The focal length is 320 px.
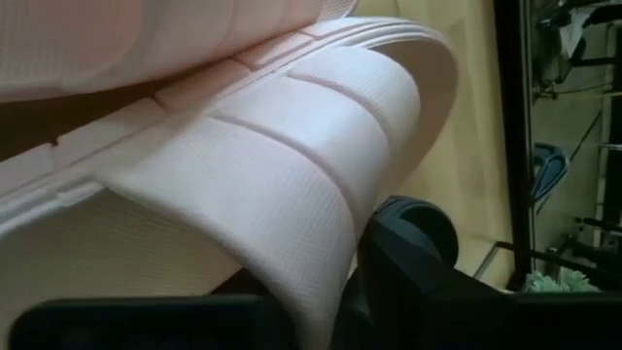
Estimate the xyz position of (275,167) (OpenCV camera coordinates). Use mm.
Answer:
(-9, -2, 82)

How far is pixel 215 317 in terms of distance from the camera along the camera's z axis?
0.03 metres

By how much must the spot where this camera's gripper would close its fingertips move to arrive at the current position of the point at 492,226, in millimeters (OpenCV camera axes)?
(177, 33, 213)

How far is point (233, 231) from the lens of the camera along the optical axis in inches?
2.77

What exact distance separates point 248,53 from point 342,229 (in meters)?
0.07

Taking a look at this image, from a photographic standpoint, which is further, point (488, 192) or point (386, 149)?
point (488, 192)

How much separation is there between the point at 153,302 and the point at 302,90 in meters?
0.08

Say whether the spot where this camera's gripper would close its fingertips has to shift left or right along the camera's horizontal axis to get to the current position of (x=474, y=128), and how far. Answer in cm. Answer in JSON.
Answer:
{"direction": "right", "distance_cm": 13.3}

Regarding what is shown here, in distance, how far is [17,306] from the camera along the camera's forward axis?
103 mm

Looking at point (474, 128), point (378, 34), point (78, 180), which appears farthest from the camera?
point (474, 128)

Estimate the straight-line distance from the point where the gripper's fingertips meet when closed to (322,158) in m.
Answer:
0.03

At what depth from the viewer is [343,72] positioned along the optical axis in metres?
0.10

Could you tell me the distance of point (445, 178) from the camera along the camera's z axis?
258mm

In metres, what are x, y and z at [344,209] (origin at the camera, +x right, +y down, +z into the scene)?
(0.010, 0.009, 0.087)

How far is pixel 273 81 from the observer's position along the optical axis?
10.3cm

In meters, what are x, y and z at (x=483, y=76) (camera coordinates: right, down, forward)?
(0.149, -0.085, 0.269)

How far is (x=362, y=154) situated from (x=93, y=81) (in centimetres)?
8.2

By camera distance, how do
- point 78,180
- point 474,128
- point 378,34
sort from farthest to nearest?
point 474,128 → point 378,34 → point 78,180

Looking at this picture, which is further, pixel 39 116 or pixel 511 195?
pixel 511 195

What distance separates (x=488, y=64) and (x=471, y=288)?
271mm

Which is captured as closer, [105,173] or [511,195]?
[105,173]

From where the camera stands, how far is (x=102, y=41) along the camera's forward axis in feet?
0.29

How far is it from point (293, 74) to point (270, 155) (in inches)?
1.39

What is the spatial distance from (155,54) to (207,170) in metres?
0.04

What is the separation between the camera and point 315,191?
8.2 cm

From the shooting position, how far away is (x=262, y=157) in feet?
0.28

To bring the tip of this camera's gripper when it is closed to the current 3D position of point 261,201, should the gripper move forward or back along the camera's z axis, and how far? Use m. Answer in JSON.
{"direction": "back", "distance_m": 0.033}
